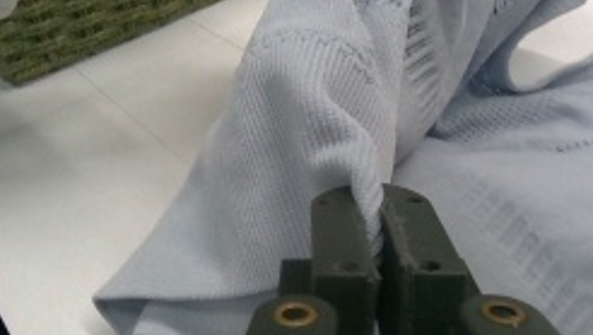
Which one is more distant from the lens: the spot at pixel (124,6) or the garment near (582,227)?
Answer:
the spot at pixel (124,6)
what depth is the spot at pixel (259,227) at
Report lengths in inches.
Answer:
around 5.2 in
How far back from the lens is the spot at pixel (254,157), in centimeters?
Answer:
around 13.5 cm
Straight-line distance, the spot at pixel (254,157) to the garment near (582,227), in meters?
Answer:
around 0.135 m
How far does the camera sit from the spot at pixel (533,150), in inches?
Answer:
around 9.5 in
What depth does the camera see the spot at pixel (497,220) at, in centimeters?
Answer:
around 20.7 cm
